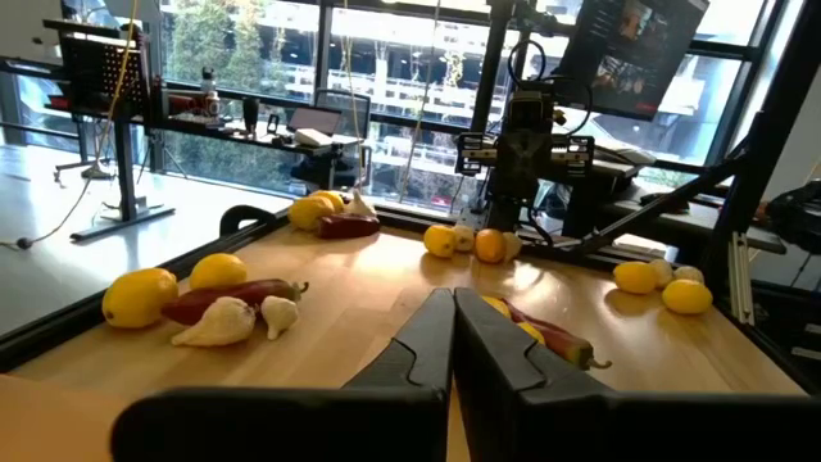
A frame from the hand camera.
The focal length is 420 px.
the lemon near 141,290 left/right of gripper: Left.
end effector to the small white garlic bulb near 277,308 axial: 10.2 inches.
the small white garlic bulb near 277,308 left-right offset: Left by 5.7 inches.
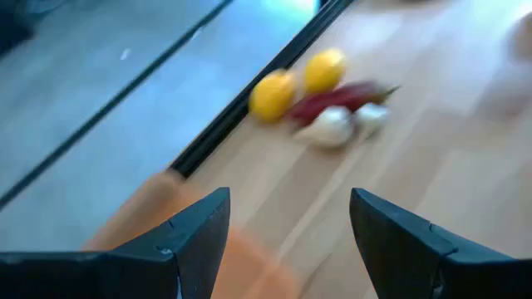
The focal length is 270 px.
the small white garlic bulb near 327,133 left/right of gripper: Right.
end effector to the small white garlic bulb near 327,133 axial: 8.3 inches.
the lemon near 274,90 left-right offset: Left by 0.1 inches.
